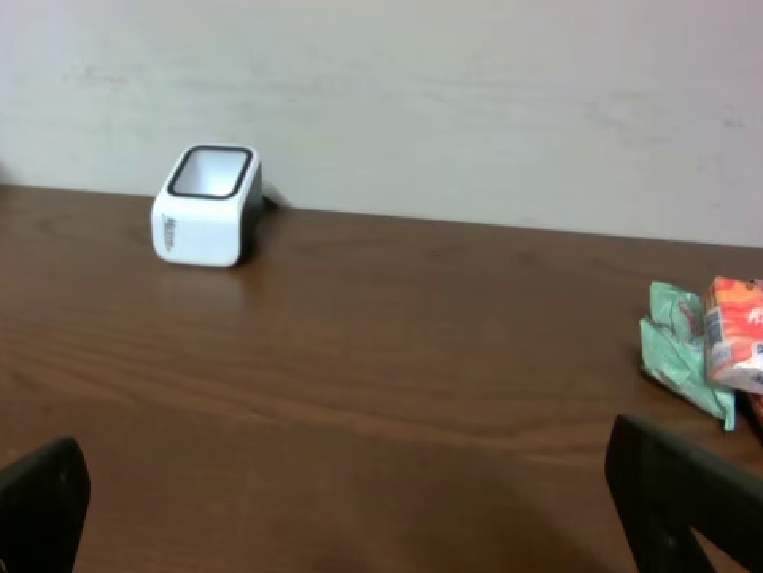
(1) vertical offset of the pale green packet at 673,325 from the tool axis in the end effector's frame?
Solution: Move 4.4 in down.
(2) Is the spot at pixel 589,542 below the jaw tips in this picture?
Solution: Yes.
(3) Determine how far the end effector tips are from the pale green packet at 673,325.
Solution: 14.8 in from the fingertips.
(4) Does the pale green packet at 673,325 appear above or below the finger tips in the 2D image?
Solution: The pale green packet at 673,325 appears above the finger tips in the 2D image.
